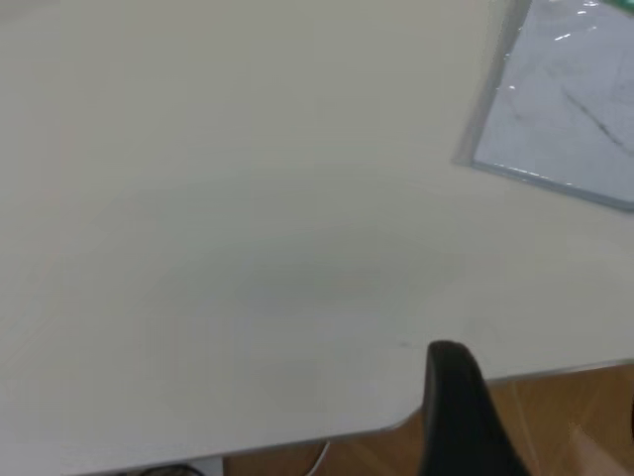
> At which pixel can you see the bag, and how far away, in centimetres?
(565, 98), 54.0 centimetres
